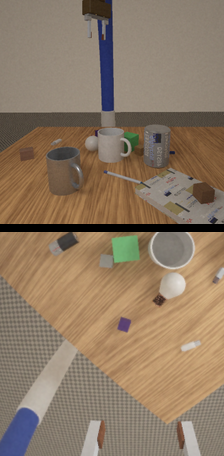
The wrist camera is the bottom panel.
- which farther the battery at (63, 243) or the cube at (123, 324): The cube
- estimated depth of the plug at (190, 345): 509 mm
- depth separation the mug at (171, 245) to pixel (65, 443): 1517 mm
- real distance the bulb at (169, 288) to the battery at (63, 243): 245 mm
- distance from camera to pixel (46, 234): 451 mm
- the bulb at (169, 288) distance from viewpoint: 424 mm
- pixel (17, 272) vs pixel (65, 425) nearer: Pixel (17, 272)
